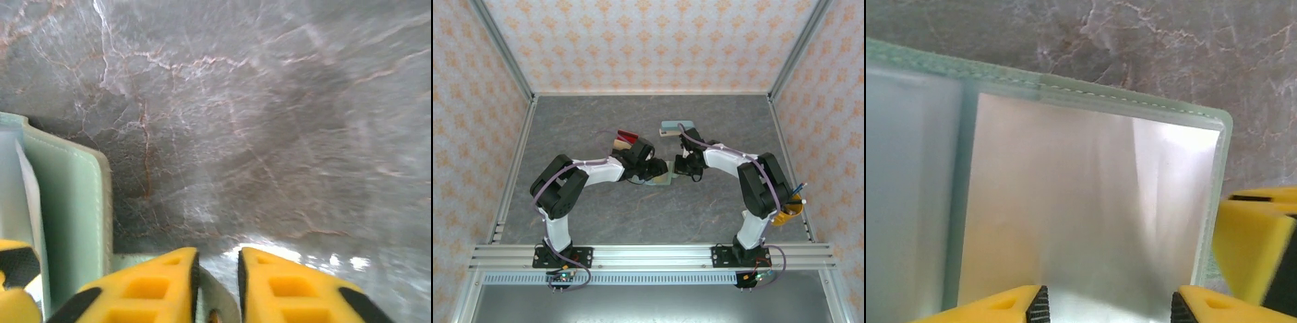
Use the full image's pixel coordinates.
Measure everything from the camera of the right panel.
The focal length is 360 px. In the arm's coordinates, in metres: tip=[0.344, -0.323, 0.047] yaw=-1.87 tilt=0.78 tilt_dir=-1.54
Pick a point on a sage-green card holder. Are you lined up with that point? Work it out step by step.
Sage-green card holder: pixel (897, 176)
Where the gripper would land, going straight down: (1063, 273)
Offset right in the picture ≈ -0.038 m
Offset up in the picture ≈ 0.036 m
Picture right, in the arm's axes = (cos(yaw), sin(yaw)) = (cos(-1.87), sin(-1.87)) = (-0.295, -0.956)
Picture up, in the arm's axes = (-sin(yaw), cos(yaw)) = (0.956, -0.295)
Move = offset right · picture right + offset up · picture up = -0.038 · (-0.295, -0.956) + 0.036 · (0.956, -0.295) = (0.046, 0.026) m
Target = tip + move = (0.344, -0.323) + (0.046, 0.026) = (0.390, -0.297) m
Length of the move = √(0.046² + 0.026²) = 0.053 m
Lined up (within 0.02 m)? 0.053 ≥ 0.02, so no
